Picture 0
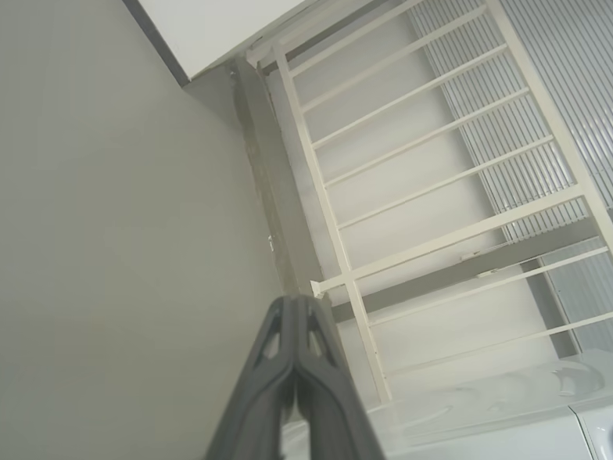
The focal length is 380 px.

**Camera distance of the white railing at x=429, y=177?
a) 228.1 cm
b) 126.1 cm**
b)

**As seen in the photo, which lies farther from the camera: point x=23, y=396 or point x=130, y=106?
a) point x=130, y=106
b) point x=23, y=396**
a)

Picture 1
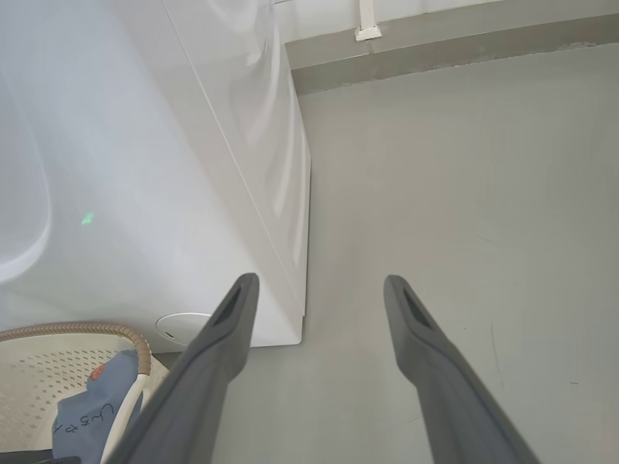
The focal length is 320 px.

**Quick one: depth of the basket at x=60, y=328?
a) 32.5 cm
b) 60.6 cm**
a)

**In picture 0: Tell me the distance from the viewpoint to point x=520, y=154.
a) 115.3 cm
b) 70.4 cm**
a)

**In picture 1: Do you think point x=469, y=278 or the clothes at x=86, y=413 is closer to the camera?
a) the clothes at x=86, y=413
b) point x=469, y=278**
a)

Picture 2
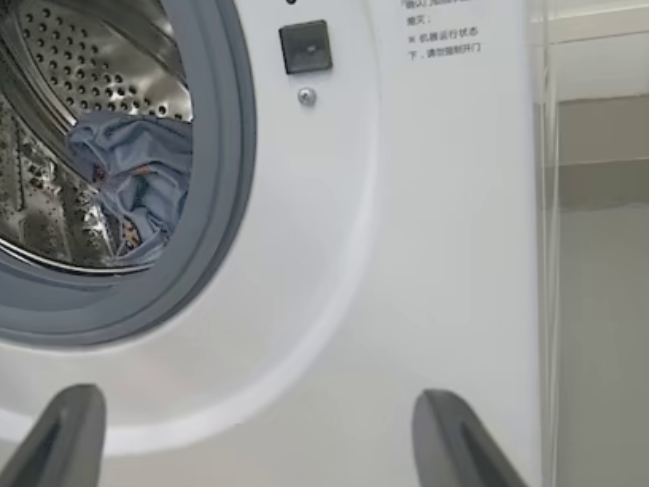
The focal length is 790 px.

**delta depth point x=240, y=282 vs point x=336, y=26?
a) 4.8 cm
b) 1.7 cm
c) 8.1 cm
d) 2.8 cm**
c)

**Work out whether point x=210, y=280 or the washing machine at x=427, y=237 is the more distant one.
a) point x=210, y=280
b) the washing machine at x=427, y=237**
a)

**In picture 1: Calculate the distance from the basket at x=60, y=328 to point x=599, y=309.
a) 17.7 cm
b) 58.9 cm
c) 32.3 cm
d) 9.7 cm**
b)

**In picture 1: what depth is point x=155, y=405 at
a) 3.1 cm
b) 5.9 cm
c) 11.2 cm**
b)

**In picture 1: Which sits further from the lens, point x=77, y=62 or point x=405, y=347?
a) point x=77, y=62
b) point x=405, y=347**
a)

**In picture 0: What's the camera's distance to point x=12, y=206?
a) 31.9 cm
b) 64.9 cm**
b)

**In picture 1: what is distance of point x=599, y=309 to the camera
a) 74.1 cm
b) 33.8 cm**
b)

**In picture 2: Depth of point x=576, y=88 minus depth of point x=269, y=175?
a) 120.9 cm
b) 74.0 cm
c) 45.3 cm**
b)

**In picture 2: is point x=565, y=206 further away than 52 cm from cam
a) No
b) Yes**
b)

